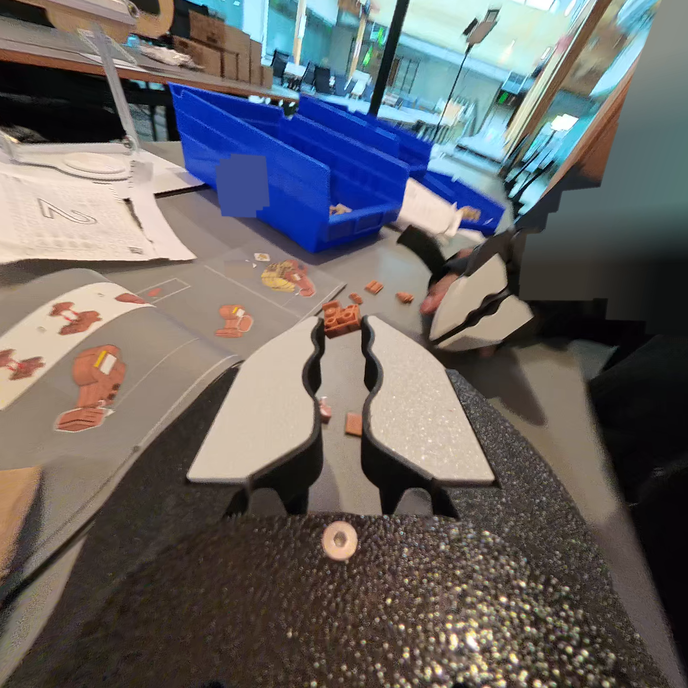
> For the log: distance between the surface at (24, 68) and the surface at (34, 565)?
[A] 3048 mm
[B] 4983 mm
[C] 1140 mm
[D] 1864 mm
D
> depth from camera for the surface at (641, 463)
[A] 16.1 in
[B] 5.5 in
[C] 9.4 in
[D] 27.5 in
C
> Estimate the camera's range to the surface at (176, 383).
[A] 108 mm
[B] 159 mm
B
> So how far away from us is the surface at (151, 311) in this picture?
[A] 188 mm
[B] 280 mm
A
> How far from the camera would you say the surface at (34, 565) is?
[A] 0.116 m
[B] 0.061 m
A
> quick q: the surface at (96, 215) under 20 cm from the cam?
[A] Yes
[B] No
B
